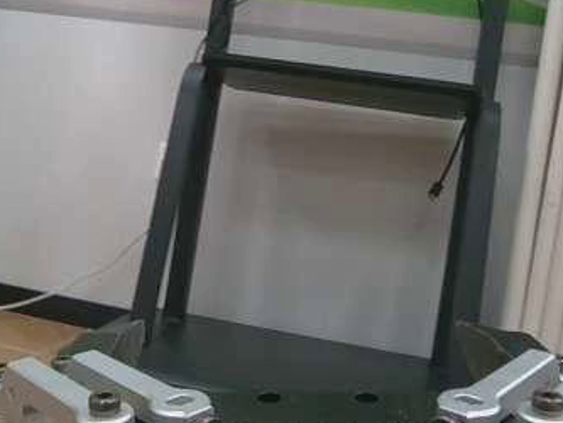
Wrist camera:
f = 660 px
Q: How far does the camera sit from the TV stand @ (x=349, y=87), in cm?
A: 111.5 cm or so.
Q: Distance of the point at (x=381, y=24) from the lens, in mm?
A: It's 1348 mm away.
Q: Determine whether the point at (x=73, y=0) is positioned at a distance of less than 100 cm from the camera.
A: No.
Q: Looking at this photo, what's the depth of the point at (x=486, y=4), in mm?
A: 1210 mm from the camera.
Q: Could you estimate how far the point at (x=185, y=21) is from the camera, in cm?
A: 141.7 cm, roughly.
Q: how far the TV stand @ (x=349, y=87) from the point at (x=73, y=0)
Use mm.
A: Approximately 727 mm.
